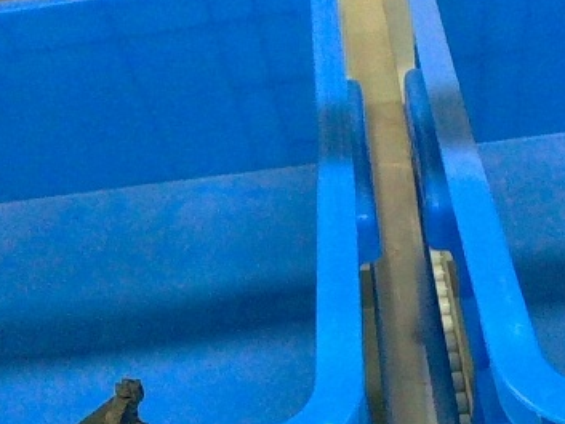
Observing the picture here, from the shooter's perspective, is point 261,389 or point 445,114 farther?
point 261,389

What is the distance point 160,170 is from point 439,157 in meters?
0.288

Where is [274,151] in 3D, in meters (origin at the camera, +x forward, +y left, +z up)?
(0.495, 0.005, 0.045)

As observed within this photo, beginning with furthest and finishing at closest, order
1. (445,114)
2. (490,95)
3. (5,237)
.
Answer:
(5,237), (490,95), (445,114)

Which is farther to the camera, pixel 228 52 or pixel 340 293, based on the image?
pixel 228 52

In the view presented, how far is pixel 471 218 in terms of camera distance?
23.2 centimetres

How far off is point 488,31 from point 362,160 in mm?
189

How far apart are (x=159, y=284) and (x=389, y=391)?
190 millimetres

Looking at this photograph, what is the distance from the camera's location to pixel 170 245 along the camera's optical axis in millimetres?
480

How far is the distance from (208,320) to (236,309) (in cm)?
1.9

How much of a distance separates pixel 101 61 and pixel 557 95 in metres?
0.319

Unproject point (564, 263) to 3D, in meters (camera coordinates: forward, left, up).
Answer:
(0.401, -0.184, -0.033)

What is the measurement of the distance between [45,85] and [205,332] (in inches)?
7.90

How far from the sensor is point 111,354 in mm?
426

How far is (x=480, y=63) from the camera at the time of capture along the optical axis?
440mm

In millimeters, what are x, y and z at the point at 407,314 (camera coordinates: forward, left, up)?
(380, -76, -62)

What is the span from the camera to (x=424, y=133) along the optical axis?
0.299 metres

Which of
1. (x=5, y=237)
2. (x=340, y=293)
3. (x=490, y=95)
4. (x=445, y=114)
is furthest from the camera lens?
(x=5, y=237)

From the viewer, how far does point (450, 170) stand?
25.4 centimetres

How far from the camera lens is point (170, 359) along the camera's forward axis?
0.412m

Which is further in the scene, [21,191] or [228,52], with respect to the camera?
[21,191]

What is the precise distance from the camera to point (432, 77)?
30.5 cm

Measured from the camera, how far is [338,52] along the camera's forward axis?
1.090 feet
